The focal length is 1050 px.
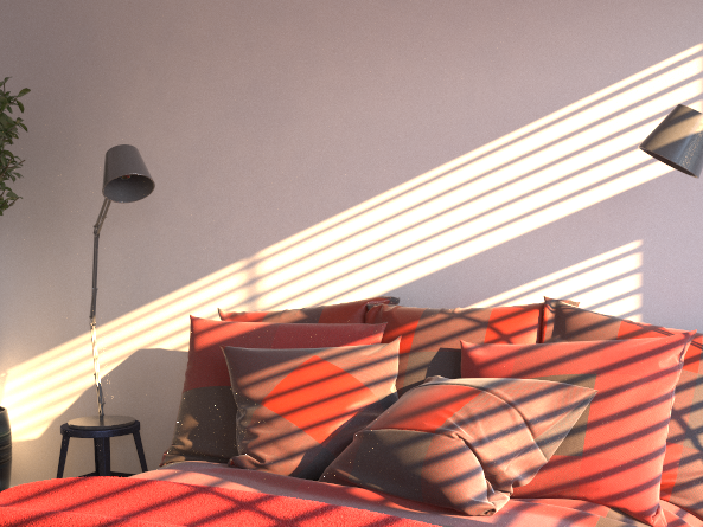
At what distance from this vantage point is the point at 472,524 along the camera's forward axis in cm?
260

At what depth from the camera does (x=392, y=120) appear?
160 inches

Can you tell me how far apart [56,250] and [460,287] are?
199cm

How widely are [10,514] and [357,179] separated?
2178 mm

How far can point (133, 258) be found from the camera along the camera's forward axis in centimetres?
463

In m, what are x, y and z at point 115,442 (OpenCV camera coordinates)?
(-1.08, 0.82, 4.71)

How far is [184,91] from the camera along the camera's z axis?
448 cm

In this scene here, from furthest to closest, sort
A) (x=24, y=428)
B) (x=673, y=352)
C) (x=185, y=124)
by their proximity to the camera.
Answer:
1. (x=24, y=428)
2. (x=185, y=124)
3. (x=673, y=352)

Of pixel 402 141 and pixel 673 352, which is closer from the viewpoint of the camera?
pixel 673 352

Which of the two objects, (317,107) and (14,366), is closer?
(317,107)

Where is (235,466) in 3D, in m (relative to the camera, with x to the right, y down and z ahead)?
(-0.36, 0.64, 3.25)

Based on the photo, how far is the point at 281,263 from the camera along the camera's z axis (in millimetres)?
4291

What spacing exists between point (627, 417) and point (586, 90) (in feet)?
4.21

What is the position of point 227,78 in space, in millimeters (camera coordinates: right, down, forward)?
(-516, -762, 4388)

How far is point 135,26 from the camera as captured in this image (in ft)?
15.1

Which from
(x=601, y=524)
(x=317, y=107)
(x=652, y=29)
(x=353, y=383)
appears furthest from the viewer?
(x=317, y=107)

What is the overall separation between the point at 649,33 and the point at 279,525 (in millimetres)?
2206

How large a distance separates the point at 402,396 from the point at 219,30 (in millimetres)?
1932

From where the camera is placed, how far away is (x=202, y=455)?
3533 millimetres

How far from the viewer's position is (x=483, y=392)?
2985 mm

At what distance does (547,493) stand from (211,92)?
231cm

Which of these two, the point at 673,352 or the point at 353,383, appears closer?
the point at 673,352

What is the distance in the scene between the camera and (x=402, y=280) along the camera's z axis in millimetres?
4050
